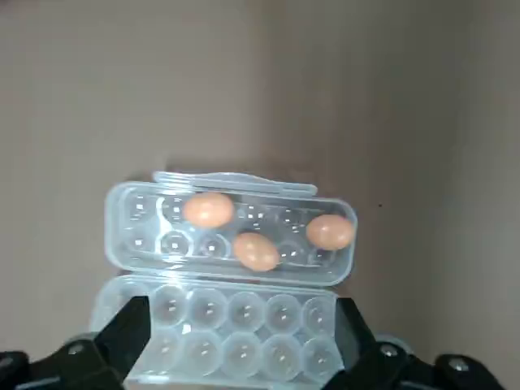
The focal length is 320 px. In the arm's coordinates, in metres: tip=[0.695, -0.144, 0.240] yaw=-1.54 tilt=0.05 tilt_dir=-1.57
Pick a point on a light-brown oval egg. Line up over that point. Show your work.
Light-brown oval egg: at (208, 210)
Spot straight below the gripper: (248, 215)
Gap right in the image ~ -0.046 m
Gap up in the image ~ 0.012 m
Image right, in the arm's axes = (cos(yaw), sin(yaw)) = (cos(-1.54), sin(-1.54)) = (0.031, -1.000)
Image up, in the arm's axes = (-sin(yaw), cos(yaw)) = (1.000, 0.031)
Move = gap right * image right + gap up * image up = -0.046 * (0.031, -1.000) + 0.012 * (1.000, 0.031) = (0.011, 0.046) m
New position = tip + move = (0.695, -0.144) + (0.011, 0.046) = (0.706, -0.098) m
Length of the move = sqrt(0.011**2 + 0.046**2) = 0.047 m
Lined up before the move (within 0.02 m)? 0.047 >= 0.02, so no
